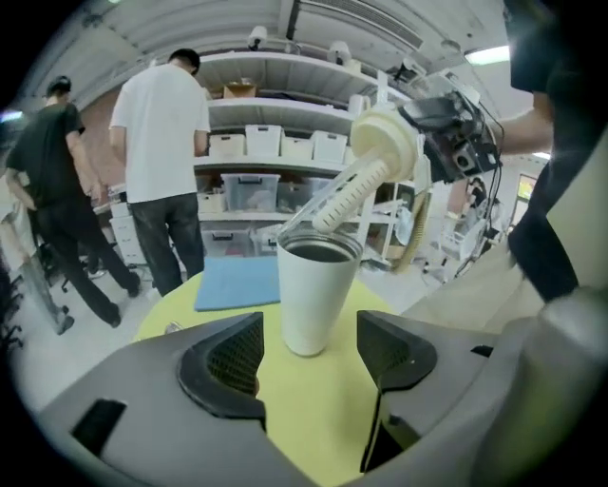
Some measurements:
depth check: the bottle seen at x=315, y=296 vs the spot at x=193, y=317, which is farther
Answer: the spot at x=193, y=317
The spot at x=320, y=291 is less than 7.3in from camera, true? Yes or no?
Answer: yes
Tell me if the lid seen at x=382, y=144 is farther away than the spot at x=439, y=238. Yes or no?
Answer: no
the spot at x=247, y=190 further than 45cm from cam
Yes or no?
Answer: yes
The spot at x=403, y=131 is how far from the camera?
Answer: approximately 10.2cm
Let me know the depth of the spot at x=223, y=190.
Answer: approximately 115.0cm
